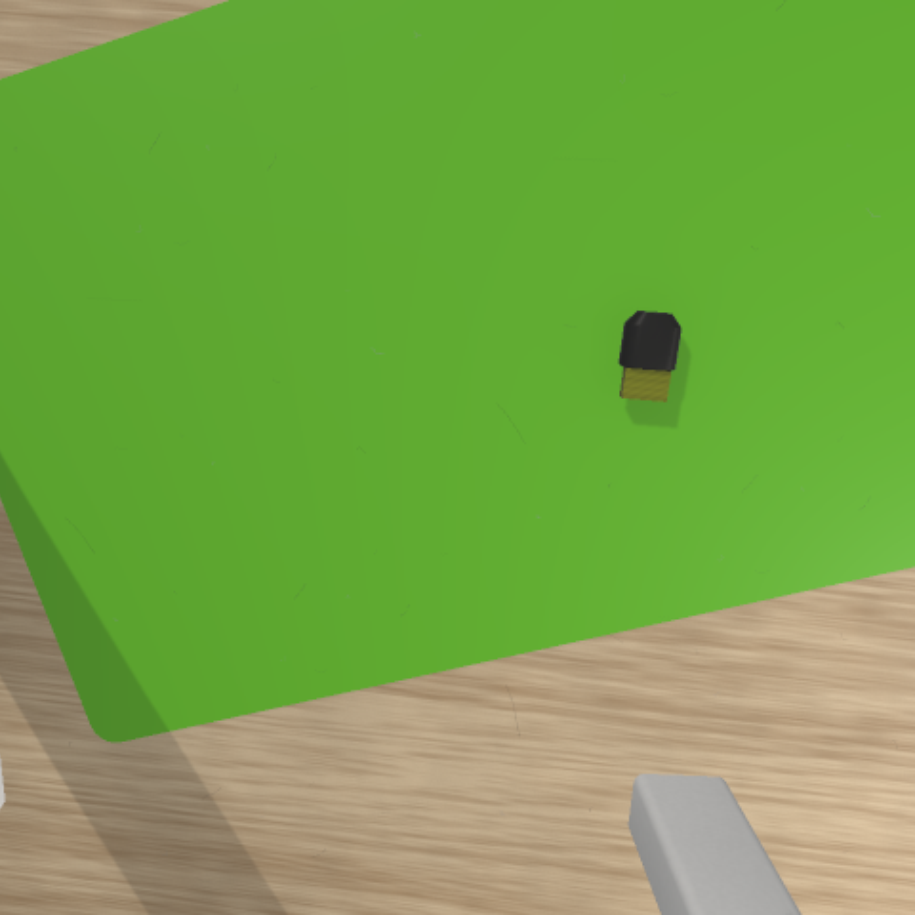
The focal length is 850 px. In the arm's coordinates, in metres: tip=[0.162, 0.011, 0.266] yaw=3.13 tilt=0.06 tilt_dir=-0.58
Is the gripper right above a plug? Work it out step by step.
Plug: pixel (649, 355)
Where the gripper would land: (405, 400)
Gap right in the picture ≈ 0.115 m
Gap up in the picture ≈ 0.029 m
Picture right, in the arm's axes = (cos(yaw), sin(yaw)) = (cos(3.13), sin(3.13)) = (-1.000, 0.012)
Picture up, in the arm's axes = (-sin(yaw), cos(yaw)) = (-0.012, -1.000)
Move = gap right · picture right + gap up · picture up = 0.115 · (-1.000, 0.012) + 0.029 · (-0.012, -1.000) = (-0.115, -0.028) m
Target = tip + move = (0.162, 0.011) + (-0.115, -0.028) = (0.047, -0.017) m
Distance to move = √((-0.115)² + (-0.028)²) = 0.118 m
Lined up (within 0.02 m)? 0.118 ≥ 0.02, so no
